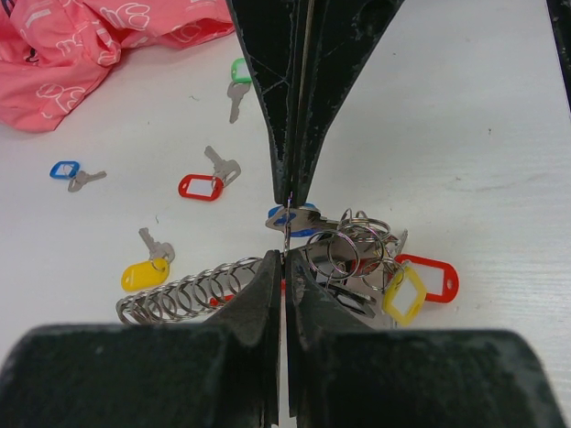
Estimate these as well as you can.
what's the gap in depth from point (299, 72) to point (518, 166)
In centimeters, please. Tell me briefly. Close to 11.8 centimetres.
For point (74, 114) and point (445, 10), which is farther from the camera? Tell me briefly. Point (74, 114).
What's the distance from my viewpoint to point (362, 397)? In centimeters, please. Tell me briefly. Somewhere near 3.0 centimetres.
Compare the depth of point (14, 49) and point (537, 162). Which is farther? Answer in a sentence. The farther one is point (14, 49).
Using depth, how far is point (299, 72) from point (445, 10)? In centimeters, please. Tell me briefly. About 26.3 centimetres.
